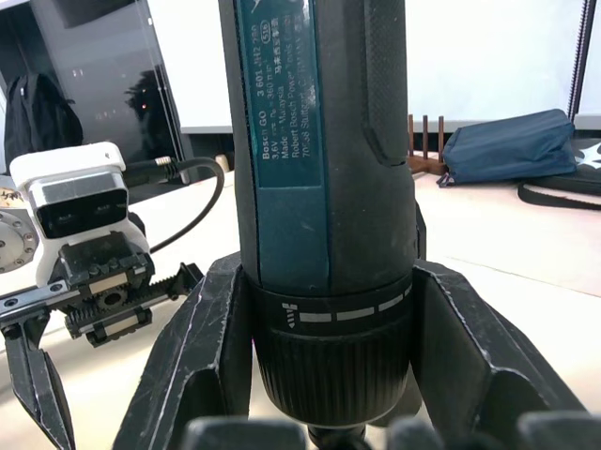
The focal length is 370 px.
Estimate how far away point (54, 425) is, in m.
0.139
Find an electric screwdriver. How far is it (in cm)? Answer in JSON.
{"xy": [315, 67], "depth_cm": 6.3}
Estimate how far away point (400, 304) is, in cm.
7.4
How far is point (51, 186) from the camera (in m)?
0.168
